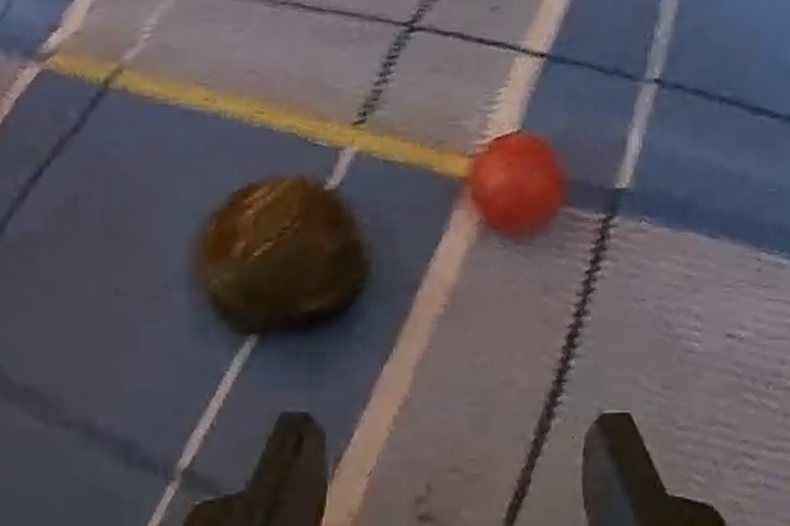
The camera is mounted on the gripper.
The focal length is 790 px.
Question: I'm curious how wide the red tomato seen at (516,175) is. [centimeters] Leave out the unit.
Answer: 2.4

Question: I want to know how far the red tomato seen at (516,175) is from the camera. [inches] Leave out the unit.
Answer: 7.7

